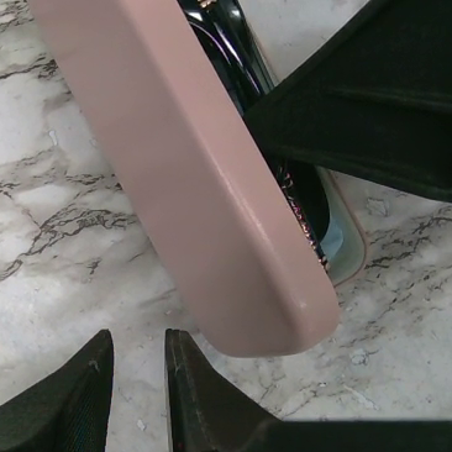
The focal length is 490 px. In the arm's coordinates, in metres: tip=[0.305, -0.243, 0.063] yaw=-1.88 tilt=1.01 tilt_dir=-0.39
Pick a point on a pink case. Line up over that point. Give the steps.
Pink case: at (209, 203)
Going straight down, the gripper lands at: (127, 342)
Gap right in the picture ≈ 0.017 m
Gap up in the picture ≈ 0.036 m
Picture right, in the arm's axes = (cos(yaw), sin(yaw)) = (cos(-1.88), sin(-1.88)) = (-0.304, -0.953)
Picture up, in the arm's axes = (-sin(yaw), cos(yaw)) = (0.953, -0.304)
Move = gap right × picture right + gap up × picture up = 0.017 × (-0.304, -0.953) + 0.036 × (0.953, -0.304) = (0.029, -0.027) m
Goal = tip + move = (0.305, -0.243) + (0.029, -0.027) = (0.334, -0.270) m
Length of the move = √(0.029² + (-0.027)²) = 0.040 m
Lined up before the move (within 0.02 m)? 0.040 ≥ 0.02, so no
